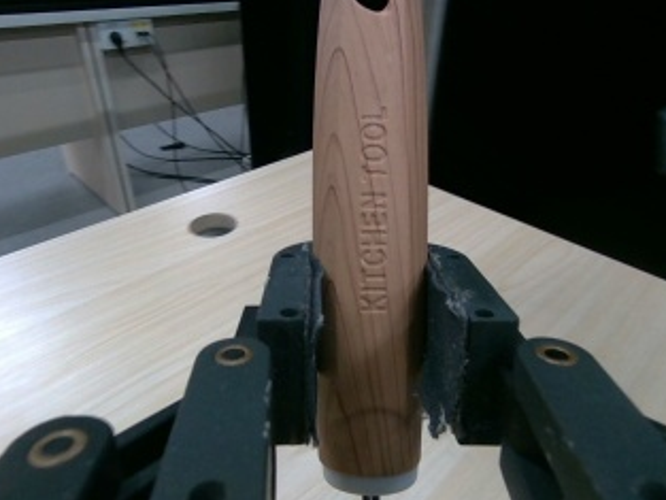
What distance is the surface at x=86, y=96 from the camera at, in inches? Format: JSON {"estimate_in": 56.9}
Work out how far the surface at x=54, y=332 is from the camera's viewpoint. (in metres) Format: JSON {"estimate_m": 0.339}
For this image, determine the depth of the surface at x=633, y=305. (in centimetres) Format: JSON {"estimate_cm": 40.4}
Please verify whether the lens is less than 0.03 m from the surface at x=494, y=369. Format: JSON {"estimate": false}
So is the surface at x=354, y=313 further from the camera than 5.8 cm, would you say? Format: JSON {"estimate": true}
